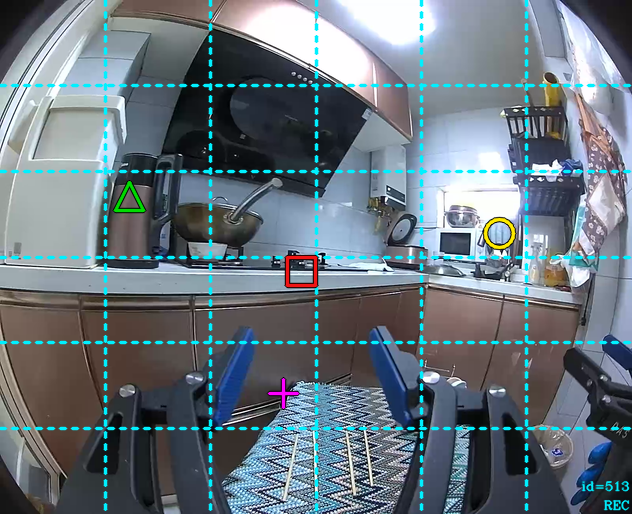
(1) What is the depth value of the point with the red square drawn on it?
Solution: About 75.0 cm from the camera.
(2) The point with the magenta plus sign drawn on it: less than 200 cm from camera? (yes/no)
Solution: Yes
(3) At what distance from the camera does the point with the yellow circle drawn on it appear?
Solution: Depth: 117.1 cm.
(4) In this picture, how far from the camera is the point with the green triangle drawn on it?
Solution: I'd say 40.4 cm.
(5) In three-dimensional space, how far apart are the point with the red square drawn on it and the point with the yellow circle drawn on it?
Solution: I'd say 128.2 cm.
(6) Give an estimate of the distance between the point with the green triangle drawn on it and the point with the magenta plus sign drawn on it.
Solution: Close to 67.3 cm.
